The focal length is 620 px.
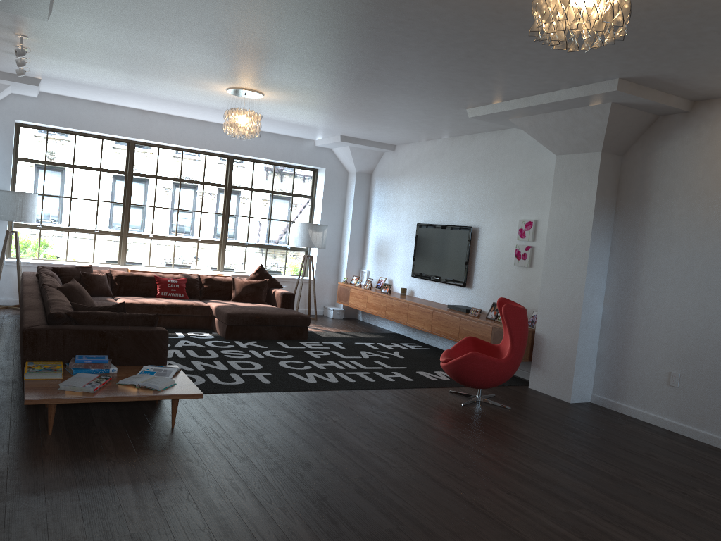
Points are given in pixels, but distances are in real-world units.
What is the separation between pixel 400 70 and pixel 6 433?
421 cm

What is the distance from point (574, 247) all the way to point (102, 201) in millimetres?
6870

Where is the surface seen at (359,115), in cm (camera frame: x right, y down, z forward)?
(-1, -198, 801)

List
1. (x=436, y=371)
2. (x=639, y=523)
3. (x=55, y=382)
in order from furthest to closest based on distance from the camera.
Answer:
(x=436, y=371) → (x=55, y=382) → (x=639, y=523)

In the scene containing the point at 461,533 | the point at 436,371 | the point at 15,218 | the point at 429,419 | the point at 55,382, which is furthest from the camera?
the point at 15,218

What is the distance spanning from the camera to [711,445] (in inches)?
210

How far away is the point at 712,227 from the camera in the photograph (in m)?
5.45

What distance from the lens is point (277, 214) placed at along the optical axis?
10.8m

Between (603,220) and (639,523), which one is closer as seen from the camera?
(639,523)

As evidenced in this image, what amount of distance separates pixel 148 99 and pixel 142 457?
594 cm

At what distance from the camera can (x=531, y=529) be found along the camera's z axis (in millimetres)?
3362

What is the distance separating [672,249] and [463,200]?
3.25m

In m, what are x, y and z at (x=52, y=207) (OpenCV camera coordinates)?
(-4.52, -0.92, 9.16)

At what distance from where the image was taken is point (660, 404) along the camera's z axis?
579 cm

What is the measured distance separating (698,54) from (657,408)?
10.3 feet

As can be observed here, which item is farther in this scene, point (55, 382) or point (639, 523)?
point (55, 382)

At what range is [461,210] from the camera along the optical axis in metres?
8.59

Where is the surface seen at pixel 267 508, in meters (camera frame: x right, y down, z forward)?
(-0.49, 1.25, 3.29)

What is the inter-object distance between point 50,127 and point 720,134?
333 inches

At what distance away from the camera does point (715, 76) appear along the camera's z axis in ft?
16.0

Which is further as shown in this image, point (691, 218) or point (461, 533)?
point (691, 218)

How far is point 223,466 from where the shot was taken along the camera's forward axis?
3.78 m

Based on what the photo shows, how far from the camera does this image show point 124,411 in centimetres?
463
